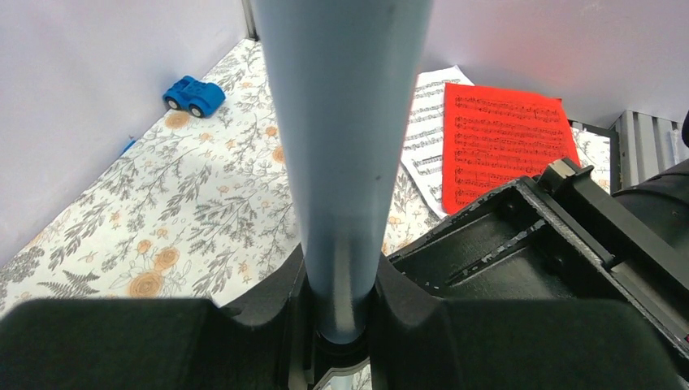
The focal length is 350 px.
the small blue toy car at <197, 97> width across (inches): 2
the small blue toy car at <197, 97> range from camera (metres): 0.57
